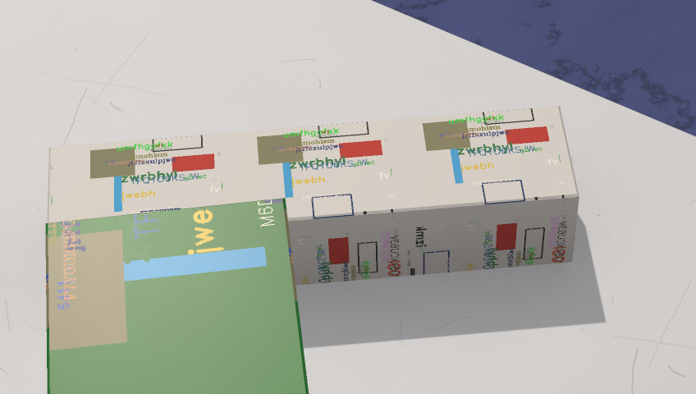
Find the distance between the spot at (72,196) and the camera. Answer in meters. 0.667 m
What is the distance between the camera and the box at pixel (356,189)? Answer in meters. 0.666 m
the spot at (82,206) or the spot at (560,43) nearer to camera the spot at (82,206)
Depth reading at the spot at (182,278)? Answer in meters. 0.487 m
